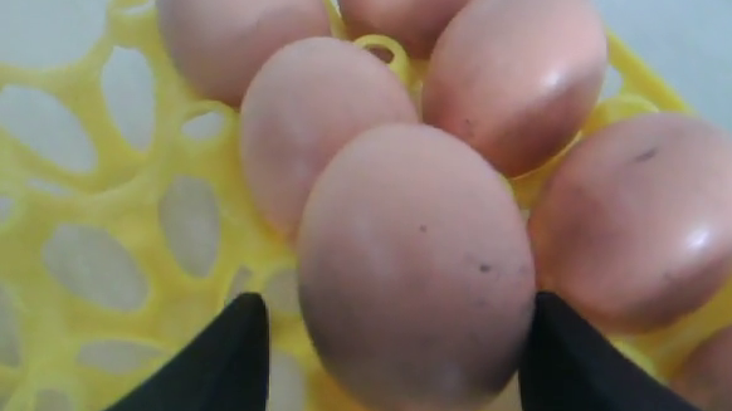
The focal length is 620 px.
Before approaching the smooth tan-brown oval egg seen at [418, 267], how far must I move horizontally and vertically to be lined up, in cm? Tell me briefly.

About 0.3 cm to the right and 2.6 cm up.

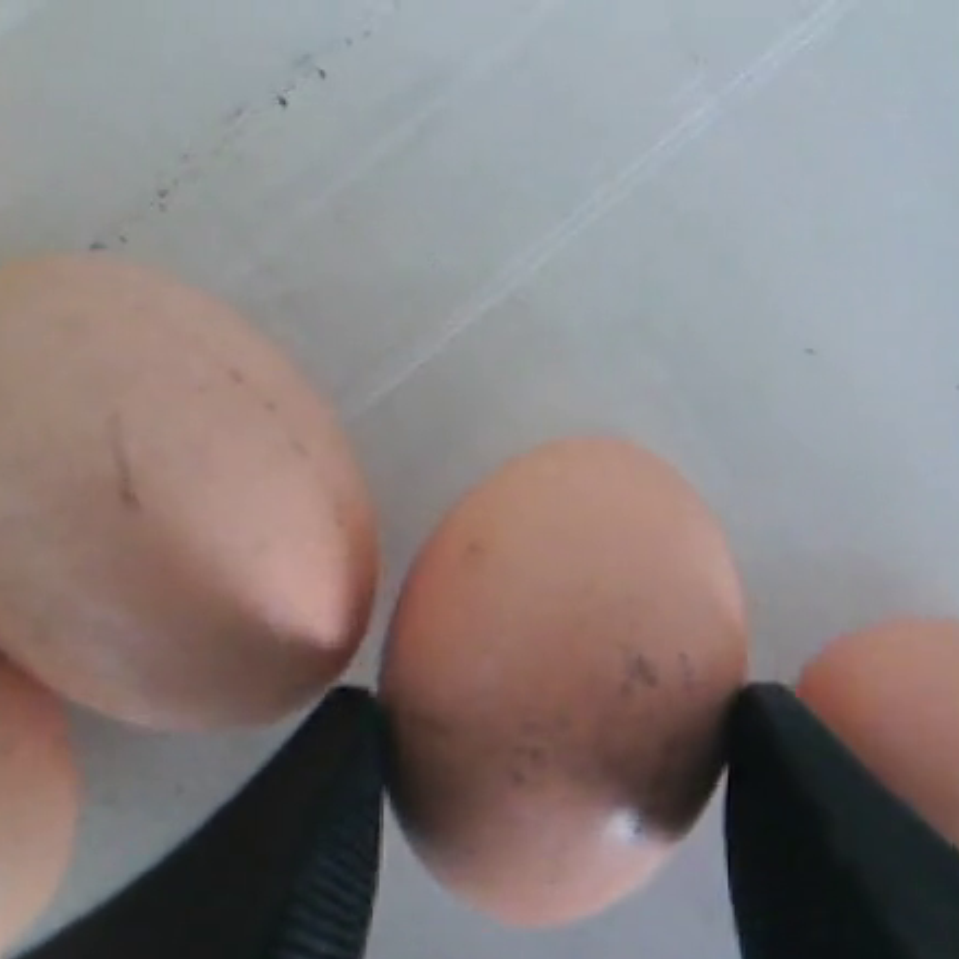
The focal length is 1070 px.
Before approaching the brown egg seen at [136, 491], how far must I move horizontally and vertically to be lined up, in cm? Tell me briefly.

About 4.1 cm to the left and 3.4 cm up.

